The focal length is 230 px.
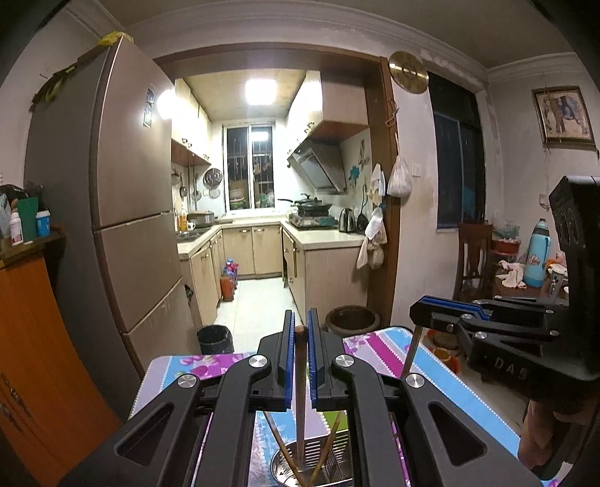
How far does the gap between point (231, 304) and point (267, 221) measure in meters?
1.16

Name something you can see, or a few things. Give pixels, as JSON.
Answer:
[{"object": "steel utensil holder", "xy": [330, 470]}, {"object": "brown chopstick", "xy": [300, 378]}]

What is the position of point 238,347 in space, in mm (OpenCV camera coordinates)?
(-481, 735, 1688)

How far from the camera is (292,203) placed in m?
2.48

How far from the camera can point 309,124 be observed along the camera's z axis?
1.68 meters

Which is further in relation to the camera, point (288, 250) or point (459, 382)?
point (288, 250)

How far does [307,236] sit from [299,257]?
177 mm

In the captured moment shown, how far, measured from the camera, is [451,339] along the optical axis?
1416 millimetres

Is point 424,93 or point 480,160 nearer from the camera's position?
point 424,93

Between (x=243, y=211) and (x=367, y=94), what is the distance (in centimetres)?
248.9

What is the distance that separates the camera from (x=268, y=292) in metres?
2.72

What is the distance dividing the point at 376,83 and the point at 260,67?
0.80m

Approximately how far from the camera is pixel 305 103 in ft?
5.79

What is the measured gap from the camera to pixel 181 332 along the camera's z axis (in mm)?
1003

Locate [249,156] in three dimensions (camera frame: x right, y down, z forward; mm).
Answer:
(-745, -1480, 3212)

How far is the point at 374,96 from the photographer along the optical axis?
1267 mm

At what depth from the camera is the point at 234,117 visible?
2.84 m

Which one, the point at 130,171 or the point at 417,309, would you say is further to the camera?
the point at 130,171
